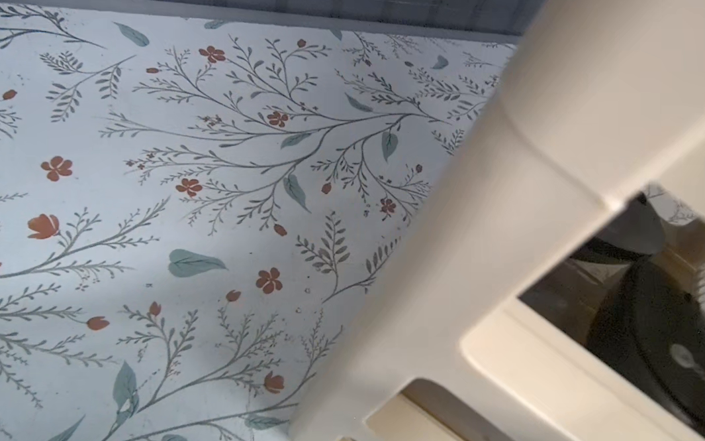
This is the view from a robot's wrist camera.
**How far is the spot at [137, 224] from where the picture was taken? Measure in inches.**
11.0 inches

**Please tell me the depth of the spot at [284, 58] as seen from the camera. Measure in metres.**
0.397 metres

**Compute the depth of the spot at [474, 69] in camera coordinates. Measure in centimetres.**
46.5 centimetres

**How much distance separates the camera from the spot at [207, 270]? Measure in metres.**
0.275 metres

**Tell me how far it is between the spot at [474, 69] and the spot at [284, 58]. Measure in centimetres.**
19.7 centimetres

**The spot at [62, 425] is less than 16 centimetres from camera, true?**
no

